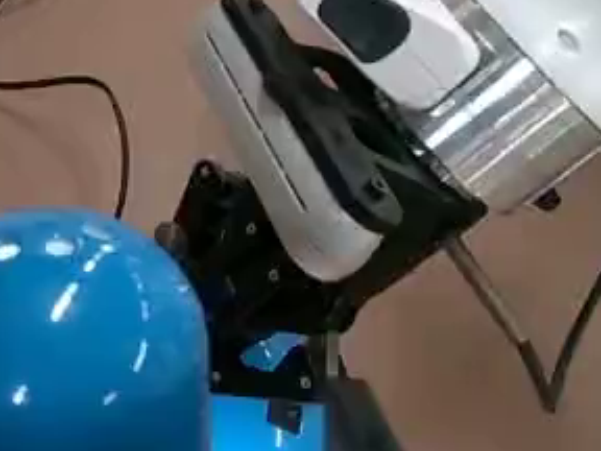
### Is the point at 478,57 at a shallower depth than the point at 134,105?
Yep.

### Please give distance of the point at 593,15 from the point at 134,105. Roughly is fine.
13 inches.

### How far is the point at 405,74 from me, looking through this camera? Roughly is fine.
12 inches.

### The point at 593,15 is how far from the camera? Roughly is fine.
11 inches.

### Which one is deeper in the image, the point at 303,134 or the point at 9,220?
The point at 303,134.

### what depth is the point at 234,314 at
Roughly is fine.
14 inches.

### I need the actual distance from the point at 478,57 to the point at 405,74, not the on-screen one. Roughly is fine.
1 inch.

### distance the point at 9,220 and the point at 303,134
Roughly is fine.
6 inches.

